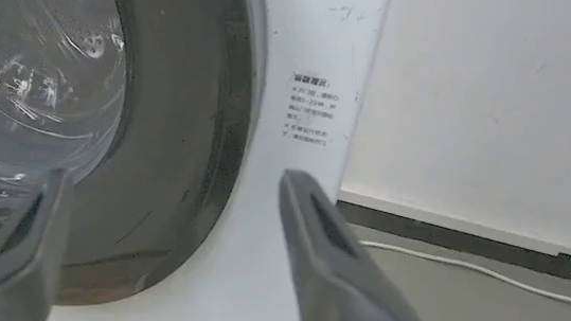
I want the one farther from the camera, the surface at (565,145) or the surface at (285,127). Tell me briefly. the surface at (565,145)
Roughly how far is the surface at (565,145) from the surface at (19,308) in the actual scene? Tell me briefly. 95.0 cm or so.
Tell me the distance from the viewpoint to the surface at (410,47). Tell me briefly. It's 87.3 cm away.
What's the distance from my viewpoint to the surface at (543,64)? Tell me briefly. 85.0 cm, roughly.
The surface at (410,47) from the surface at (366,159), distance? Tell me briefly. Close to 21.3 cm.
